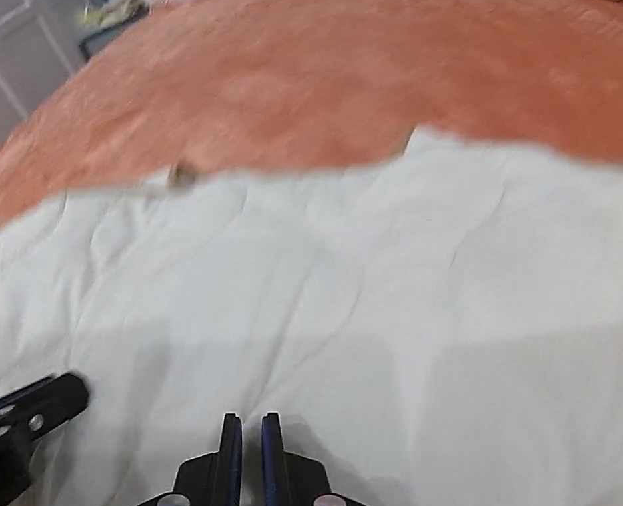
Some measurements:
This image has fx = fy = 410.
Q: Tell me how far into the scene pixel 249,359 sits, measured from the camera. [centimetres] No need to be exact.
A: 15cm
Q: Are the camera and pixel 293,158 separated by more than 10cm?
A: yes
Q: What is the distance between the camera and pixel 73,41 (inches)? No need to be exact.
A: 60in
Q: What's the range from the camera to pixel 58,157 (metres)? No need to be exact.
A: 0.47m
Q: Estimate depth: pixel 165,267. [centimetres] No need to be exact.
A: 20cm
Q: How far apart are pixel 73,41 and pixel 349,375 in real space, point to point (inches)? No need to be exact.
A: 81in
